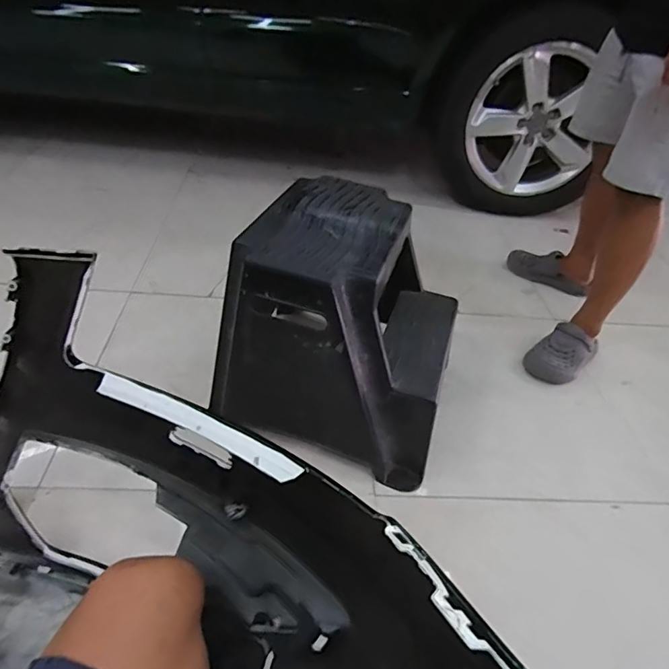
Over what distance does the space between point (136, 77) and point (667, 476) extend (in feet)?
7.486

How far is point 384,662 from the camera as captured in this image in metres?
0.464

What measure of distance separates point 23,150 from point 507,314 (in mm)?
1889

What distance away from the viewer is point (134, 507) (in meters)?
0.895

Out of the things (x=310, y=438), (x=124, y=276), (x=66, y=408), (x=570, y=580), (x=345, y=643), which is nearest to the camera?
(x=345, y=643)

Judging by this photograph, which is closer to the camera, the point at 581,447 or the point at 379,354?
the point at 379,354

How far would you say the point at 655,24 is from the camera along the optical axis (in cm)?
121.9

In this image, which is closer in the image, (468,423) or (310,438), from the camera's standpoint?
(310,438)

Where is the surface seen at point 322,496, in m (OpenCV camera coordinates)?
(-0.013, 0.185, 0.566)

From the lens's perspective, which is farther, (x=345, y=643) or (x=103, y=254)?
(x=103, y=254)

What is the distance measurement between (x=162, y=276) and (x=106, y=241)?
0.598 ft

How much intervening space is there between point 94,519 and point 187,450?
0.384 m

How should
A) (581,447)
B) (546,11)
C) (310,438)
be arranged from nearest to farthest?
1. (310,438)
2. (581,447)
3. (546,11)

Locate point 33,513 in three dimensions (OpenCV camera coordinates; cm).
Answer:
(-50.7, 30.3, 83.6)

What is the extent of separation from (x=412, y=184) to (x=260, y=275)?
177.4 centimetres

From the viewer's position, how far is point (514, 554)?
0.839m

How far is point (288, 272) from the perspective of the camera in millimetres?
779

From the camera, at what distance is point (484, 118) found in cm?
178.5

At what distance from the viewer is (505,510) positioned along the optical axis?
924mm

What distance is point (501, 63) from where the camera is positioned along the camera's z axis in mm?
1717

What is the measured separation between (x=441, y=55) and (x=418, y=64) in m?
0.087

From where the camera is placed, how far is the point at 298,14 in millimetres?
2255

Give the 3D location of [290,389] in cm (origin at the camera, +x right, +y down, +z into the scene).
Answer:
(-8.1, 10.0, 90.6)
